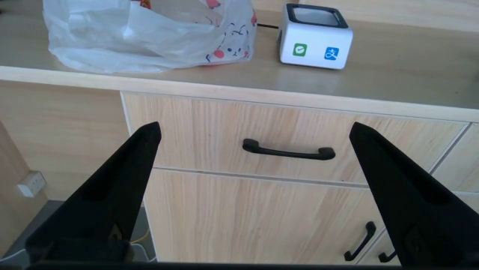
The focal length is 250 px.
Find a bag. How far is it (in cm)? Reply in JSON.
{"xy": [112, 36], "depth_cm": 26.0}
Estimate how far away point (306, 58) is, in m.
0.342
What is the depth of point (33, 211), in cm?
108.5
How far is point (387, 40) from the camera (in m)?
0.442
